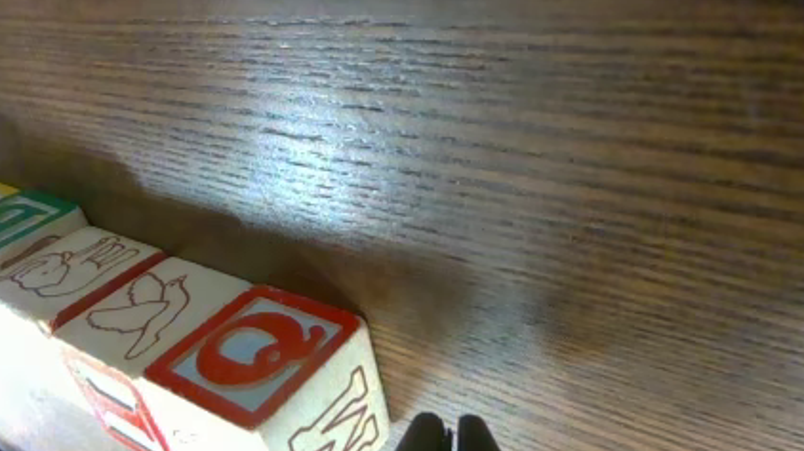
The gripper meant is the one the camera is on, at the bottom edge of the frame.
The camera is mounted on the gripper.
[INFO] jaw tip to the pale wooden block near <284, 436> distance (m): 0.026
